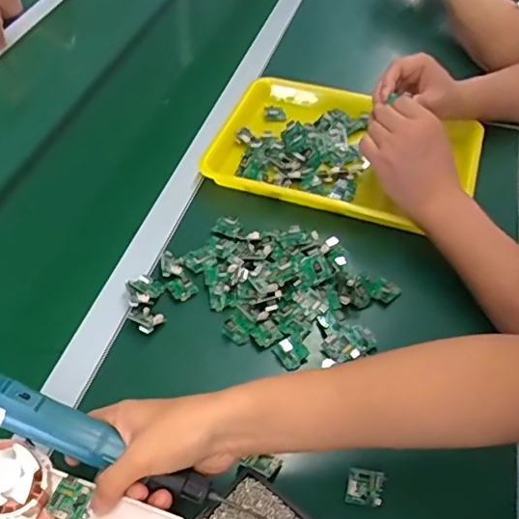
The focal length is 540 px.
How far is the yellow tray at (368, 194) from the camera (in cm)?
71.6
